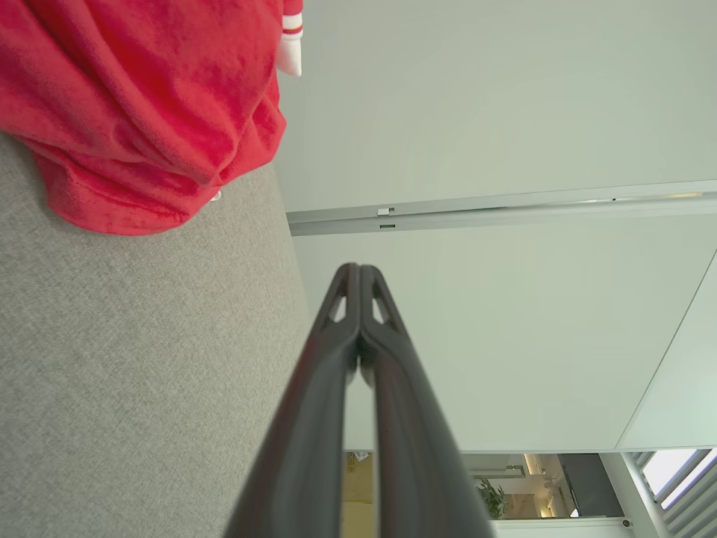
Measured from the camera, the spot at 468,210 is 30.8 in away.
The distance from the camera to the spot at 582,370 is 40.2 in.
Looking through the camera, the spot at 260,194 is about 14.0 in away.
